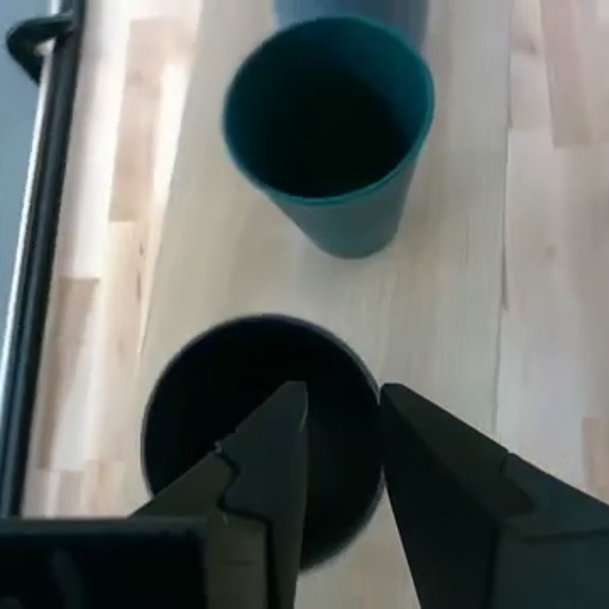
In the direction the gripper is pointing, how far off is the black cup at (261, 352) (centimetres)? 7.8 cm
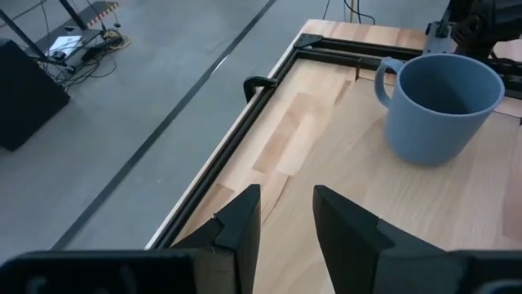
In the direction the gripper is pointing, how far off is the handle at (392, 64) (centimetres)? 20.3 cm
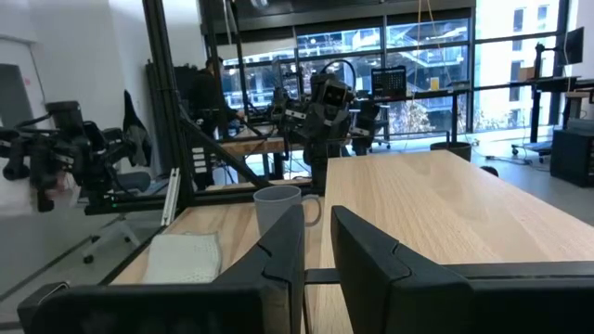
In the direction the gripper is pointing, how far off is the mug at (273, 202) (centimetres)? 35.9 cm
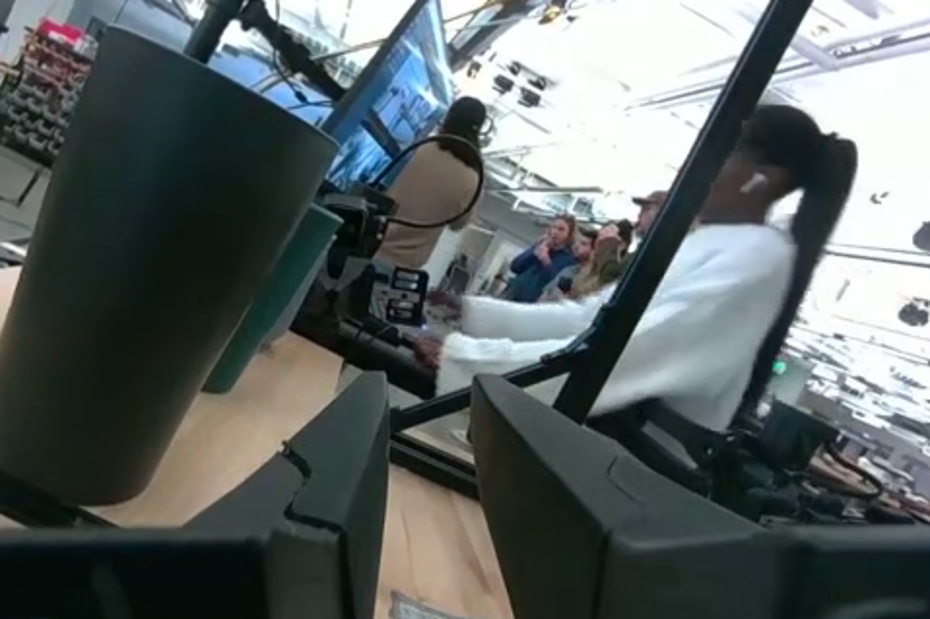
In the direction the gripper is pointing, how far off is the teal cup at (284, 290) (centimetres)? 24.6 cm
